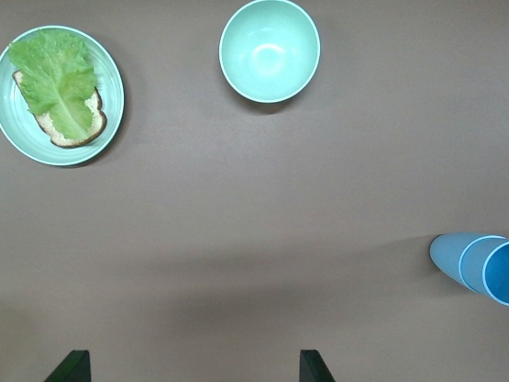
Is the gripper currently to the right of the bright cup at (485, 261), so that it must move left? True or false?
false
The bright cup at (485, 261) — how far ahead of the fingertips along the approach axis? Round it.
25 centimetres forward.
